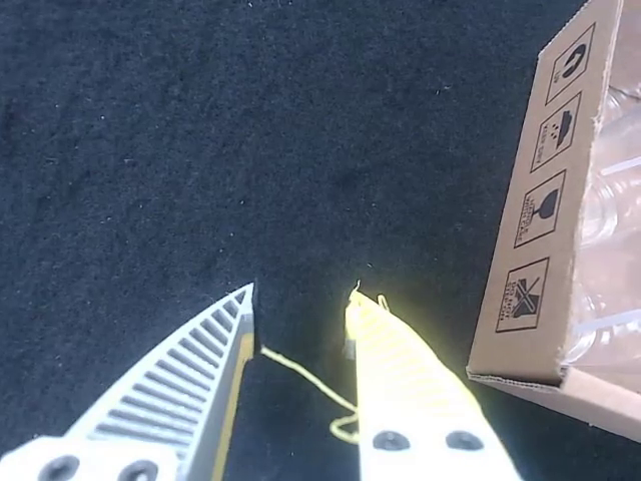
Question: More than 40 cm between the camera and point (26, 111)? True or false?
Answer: false

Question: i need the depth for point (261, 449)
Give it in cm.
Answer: roughly 15 cm

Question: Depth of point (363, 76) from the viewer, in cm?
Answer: roughly 20 cm

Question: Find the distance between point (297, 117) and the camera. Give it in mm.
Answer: roughly 185 mm

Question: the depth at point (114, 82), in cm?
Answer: roughly 18 cm

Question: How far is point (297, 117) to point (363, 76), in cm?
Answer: roughly 4 cm

